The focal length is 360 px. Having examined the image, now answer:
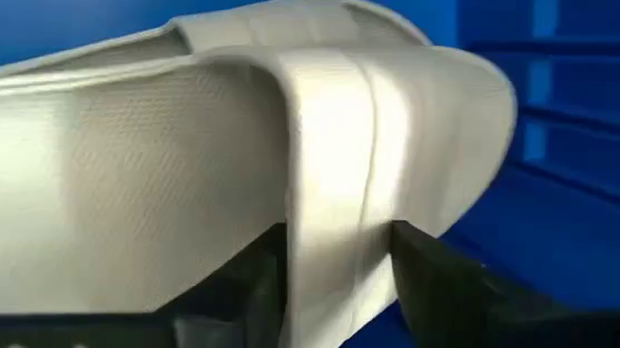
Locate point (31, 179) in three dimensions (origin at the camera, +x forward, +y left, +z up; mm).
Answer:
(129, 100, -2)

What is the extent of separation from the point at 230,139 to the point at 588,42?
15.0cm

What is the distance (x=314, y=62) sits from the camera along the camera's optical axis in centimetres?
9.4

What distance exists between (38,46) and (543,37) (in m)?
0.23

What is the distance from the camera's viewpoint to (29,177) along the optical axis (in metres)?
0.13

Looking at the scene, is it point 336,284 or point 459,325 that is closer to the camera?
point 459,325

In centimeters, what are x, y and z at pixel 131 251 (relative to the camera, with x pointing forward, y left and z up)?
(14.4, 7.1, -3.1)

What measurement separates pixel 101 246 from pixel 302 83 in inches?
4.30

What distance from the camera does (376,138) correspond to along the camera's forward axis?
0.335 feet

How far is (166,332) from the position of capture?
0.117 feet

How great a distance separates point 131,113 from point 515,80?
0.18 metres

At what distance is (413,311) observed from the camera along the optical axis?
3.44 inches

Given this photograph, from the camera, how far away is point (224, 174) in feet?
0.46

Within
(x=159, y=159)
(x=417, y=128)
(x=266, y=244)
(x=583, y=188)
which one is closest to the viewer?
(x=266, y=244)

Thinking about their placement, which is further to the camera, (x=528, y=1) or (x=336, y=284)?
(x=528, y=1)

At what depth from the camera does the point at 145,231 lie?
14.4cm

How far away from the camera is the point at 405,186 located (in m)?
0.12

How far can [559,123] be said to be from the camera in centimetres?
16.8

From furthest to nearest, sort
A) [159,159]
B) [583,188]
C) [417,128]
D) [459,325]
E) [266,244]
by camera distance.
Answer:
[583,188] > [159,159] > [417,128] > [266,244] > [459,325]

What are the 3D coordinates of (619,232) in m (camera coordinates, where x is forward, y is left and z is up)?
(0.140, -0.121, -0.023)

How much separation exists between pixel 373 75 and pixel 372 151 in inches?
0.85

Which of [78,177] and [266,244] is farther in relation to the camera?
[78,177]

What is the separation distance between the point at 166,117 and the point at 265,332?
8.6cm
